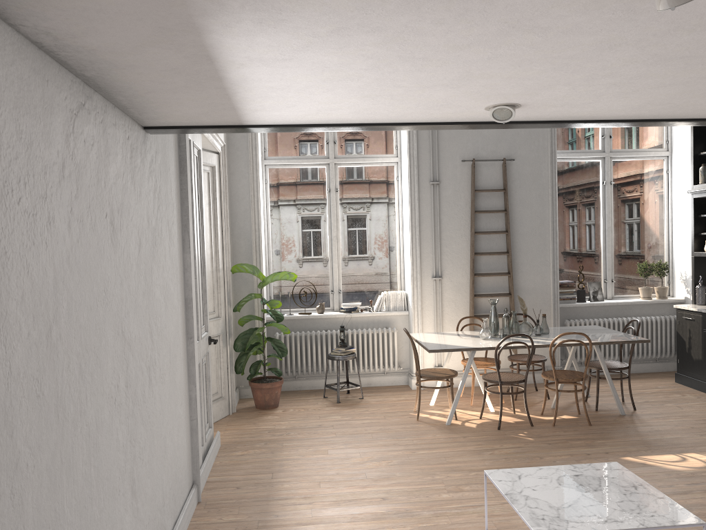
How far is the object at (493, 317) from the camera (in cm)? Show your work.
Edges: (493, 299), (493, 337)
Real size: about 40.7 cm
Apparent size = 337 - 299 = 38 px
Focal length: about 610 px
Depth = focal length * real size / apparent size = 610 * 40.7 / 38 = 653.3 cm
